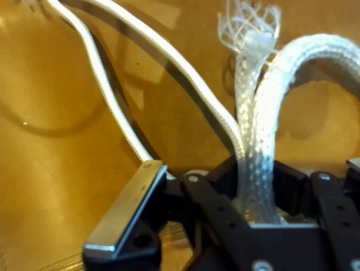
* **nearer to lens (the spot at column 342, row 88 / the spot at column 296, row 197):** spot at column 296, row 197
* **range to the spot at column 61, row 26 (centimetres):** 19.3
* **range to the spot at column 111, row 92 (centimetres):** 19.2
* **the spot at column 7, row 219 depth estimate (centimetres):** 20.0
